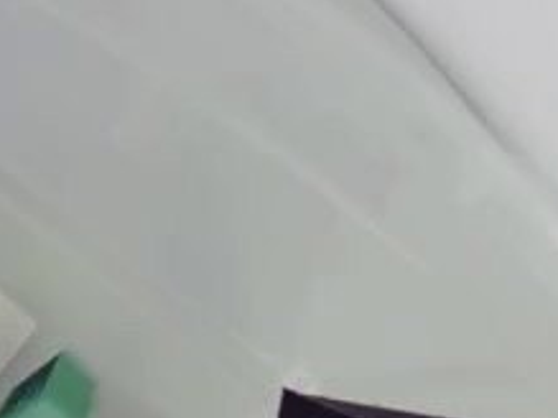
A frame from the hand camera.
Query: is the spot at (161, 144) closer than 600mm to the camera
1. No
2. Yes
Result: 2. Yes
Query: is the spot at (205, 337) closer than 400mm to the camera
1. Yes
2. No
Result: 1. Yes
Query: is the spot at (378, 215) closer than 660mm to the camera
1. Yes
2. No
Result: 1. Yes
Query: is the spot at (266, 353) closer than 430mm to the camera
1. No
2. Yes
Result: 2. Yes
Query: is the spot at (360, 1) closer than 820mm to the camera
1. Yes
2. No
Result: 1. Yes
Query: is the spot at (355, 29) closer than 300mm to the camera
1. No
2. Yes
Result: 1. No
